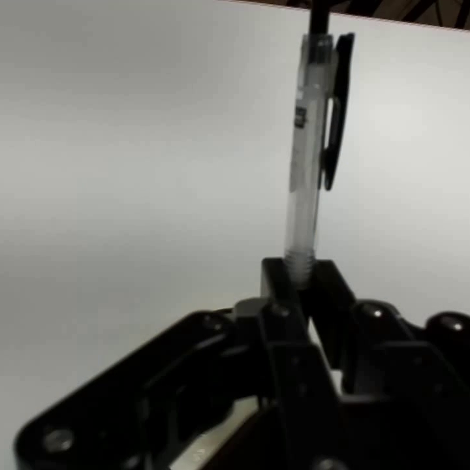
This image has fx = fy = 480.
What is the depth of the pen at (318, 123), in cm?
15.2
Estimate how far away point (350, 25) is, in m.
0.38
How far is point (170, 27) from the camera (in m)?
0.35
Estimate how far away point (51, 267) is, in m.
0.32
